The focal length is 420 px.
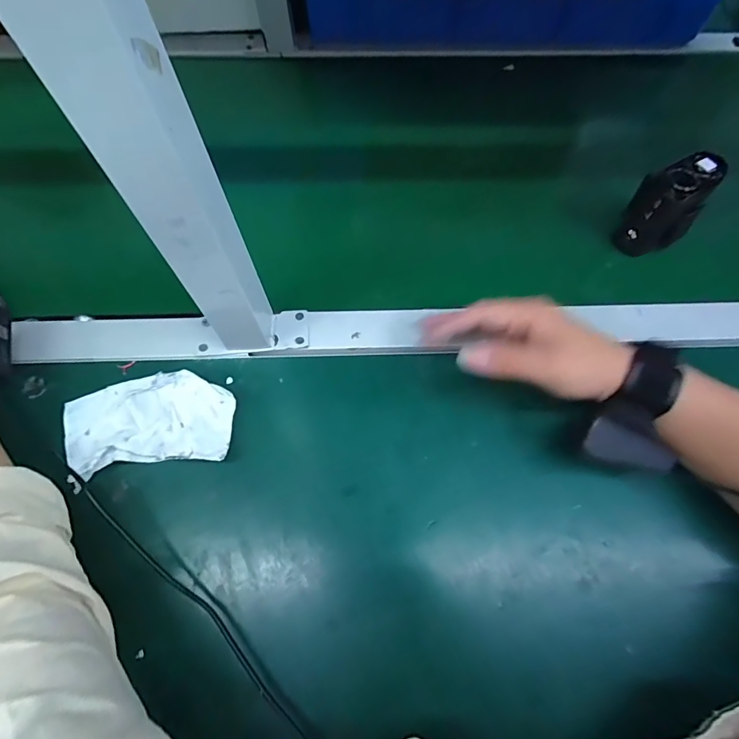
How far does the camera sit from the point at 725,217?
0.502 metres

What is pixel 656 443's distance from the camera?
302mm

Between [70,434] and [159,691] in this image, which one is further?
[70,434]

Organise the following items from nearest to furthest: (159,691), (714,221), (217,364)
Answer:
(159,691), (217,364), (714,221)

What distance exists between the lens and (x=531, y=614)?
0.325 metres

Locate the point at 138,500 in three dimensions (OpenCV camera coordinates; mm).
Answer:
(-175, 99, 325)

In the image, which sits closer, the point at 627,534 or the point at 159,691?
the point at 159,691

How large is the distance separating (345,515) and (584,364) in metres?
0.219

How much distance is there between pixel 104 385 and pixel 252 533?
0.583ft

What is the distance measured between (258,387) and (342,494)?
0.114m

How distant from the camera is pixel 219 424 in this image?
0.341 meters

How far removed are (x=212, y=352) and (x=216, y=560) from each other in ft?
0.558

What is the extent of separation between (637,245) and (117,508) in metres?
0.521

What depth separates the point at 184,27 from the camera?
56.8 centimetres

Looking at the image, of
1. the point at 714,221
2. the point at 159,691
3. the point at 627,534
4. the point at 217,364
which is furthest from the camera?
the point at 714,221

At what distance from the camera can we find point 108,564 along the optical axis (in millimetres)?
301

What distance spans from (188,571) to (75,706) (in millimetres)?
132

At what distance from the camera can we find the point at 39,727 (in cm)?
16.9

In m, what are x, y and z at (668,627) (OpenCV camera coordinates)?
(0.213, 0.184, 0.302)

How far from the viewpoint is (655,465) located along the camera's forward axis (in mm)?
305

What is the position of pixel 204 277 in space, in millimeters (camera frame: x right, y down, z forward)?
(-109, -61, 279)

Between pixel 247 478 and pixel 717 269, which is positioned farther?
pixel 717 269

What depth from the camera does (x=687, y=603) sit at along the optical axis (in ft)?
0.990
